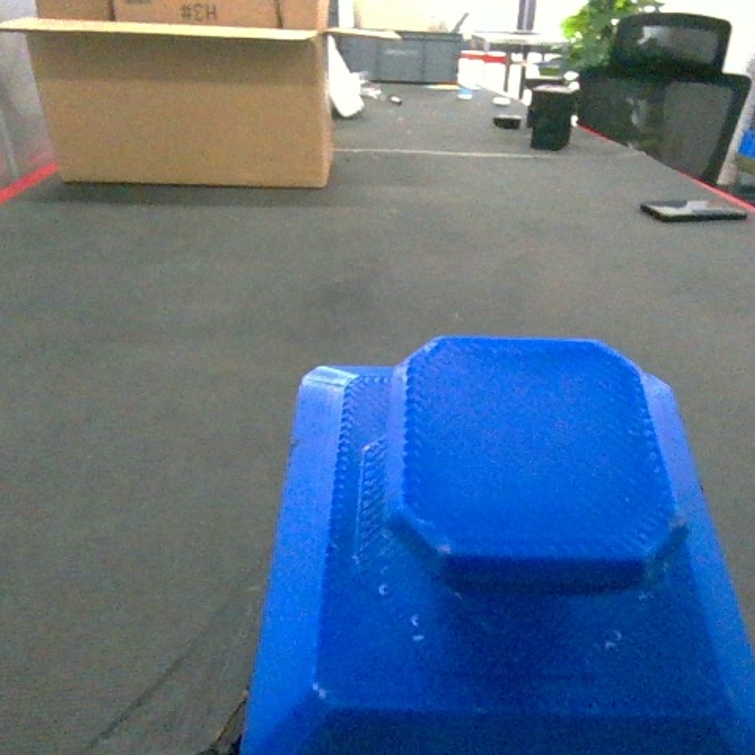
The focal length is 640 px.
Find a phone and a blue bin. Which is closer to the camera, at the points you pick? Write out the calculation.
Phone: pixel (673, 211), depth ≈ 106.5 cm
Blue bin: pixel (527, 480), depth ≈ 6.2 cm
Comparison: 6.2 < 106.5
Closer: blue bin
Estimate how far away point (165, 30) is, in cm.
92.7
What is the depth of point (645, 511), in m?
0.061
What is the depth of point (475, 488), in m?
0.061
